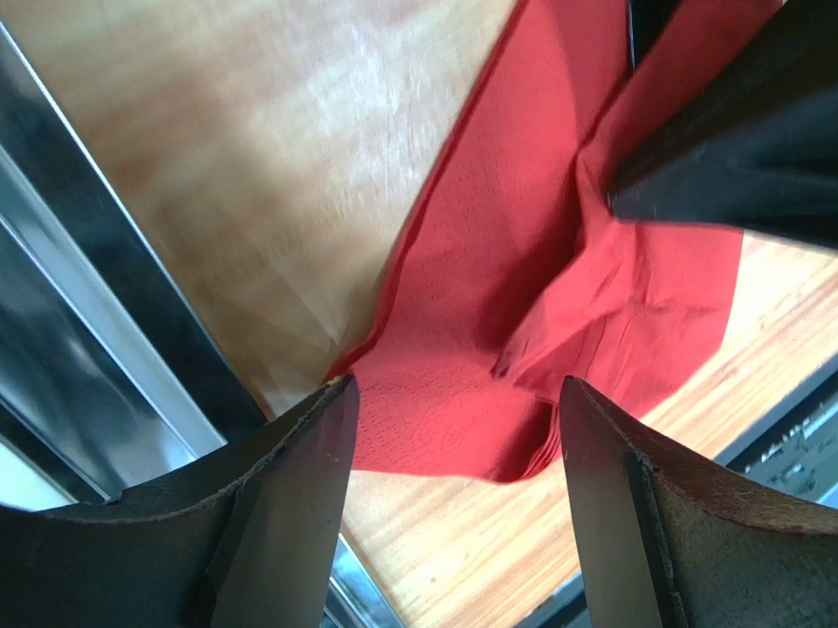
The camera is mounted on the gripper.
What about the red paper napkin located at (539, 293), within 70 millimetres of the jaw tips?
Yes
